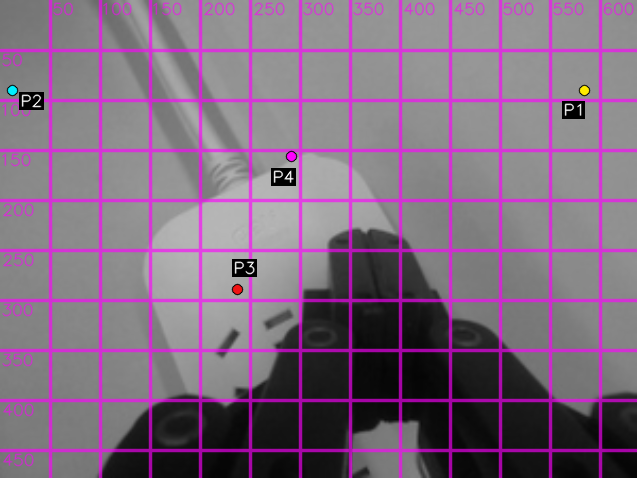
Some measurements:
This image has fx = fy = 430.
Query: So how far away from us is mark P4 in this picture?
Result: 0.162 metres
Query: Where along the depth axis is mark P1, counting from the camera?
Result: 0.170 metres
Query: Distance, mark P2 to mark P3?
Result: 0.136 metres
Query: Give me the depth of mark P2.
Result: 0.171 metres
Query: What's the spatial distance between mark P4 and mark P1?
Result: 0.119 metres
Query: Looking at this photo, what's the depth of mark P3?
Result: 0.115 metres
